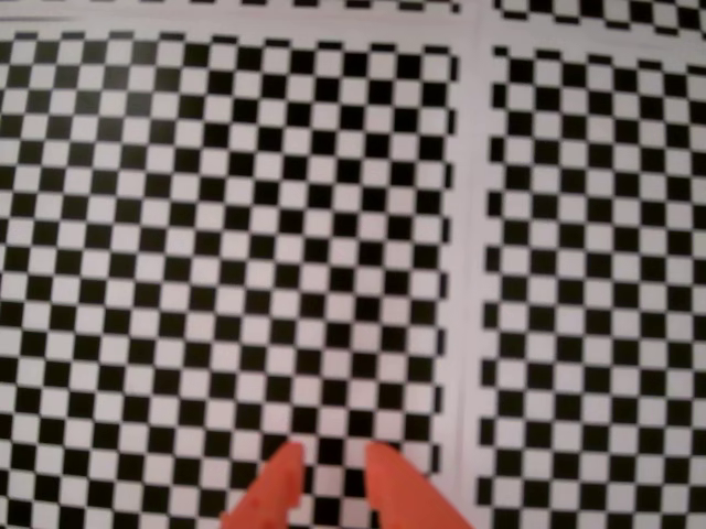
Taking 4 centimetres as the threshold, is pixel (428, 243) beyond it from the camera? Yes
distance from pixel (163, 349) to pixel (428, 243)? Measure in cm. My estimate is 6.7 centimetres.
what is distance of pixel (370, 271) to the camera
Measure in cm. Close to 9.1 centimetres.
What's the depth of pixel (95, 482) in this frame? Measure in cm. Its depth is about 8.7 centimetres.
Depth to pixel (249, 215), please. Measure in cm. It's roughly 9.1 centimetres from the lens.
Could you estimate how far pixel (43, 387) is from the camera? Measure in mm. About 88 millimetres from the camera.
